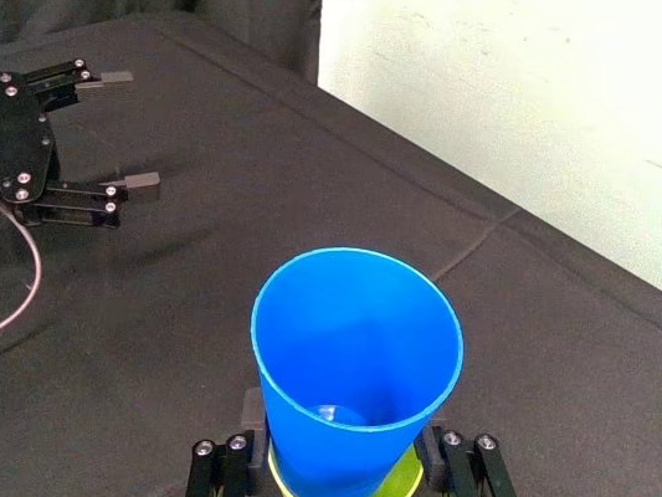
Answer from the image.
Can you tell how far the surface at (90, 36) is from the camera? About 618 mm.
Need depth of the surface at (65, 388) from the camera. About 285 mm.
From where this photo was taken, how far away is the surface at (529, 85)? About 650 mm.
